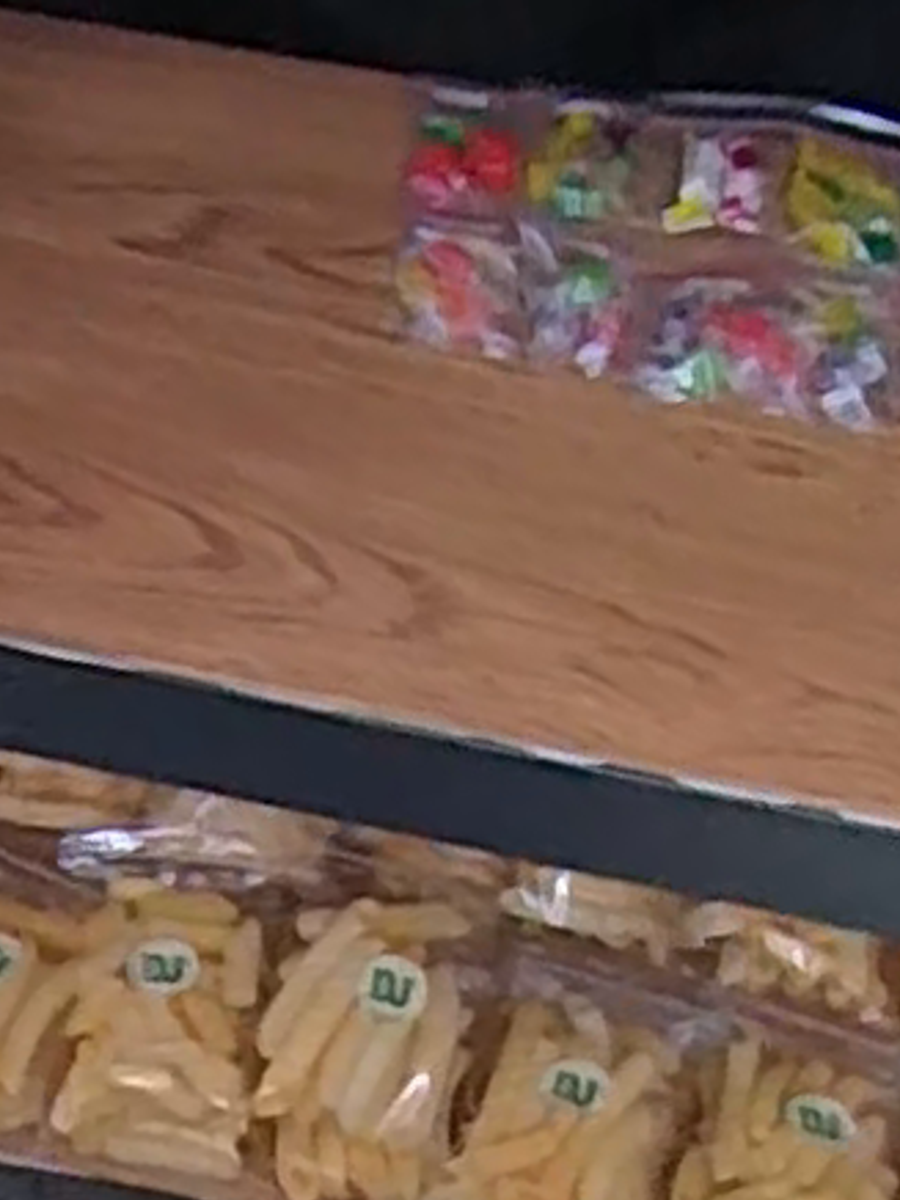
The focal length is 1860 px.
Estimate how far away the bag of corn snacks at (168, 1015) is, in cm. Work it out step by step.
Edge pixels: (186, 890), (138, 1166)
Real size ~ 12.2 cm
Apparent size = sqrt((186 - 138)**2 + (1166 - 890)**2) = 280 px
Distance = focal length * real size / apparent size = 1860 * 12.2 / 280 = 81.0 cm
